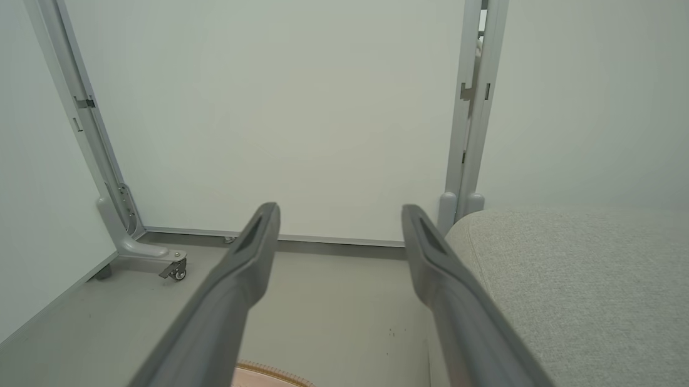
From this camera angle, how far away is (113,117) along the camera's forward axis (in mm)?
821

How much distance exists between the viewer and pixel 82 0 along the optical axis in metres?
0.689

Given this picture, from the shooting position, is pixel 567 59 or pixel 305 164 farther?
pixel 305 164

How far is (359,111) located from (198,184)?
20.46 inches

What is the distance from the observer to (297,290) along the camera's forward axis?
2.691ft

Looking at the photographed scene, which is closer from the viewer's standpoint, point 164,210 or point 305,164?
point 305,164

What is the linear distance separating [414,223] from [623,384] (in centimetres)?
27.3

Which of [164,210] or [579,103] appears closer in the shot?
[579,103]

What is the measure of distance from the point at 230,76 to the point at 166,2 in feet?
0.713

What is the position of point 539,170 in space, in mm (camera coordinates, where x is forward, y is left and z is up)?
(732, -455, 53)

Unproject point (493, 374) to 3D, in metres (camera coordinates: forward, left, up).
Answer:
(0.059, -0.028, -0.034)

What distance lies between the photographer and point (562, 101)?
660 mm

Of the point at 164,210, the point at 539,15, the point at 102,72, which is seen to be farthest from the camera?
the point at 164,210

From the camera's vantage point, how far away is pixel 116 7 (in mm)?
689

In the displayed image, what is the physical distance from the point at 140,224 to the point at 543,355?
1108 mm

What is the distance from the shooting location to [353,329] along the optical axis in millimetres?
710

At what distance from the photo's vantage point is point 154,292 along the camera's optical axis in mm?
833

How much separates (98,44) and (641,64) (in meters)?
1.241

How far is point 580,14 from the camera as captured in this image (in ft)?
1.928

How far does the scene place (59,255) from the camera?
0.696m

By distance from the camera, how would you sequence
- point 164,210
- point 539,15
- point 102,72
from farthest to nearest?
point 164,210 → point 102,72 → point 539,15

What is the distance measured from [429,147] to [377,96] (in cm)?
17.6

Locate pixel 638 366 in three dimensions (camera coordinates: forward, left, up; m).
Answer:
(0.246, -0.234, -0.138)
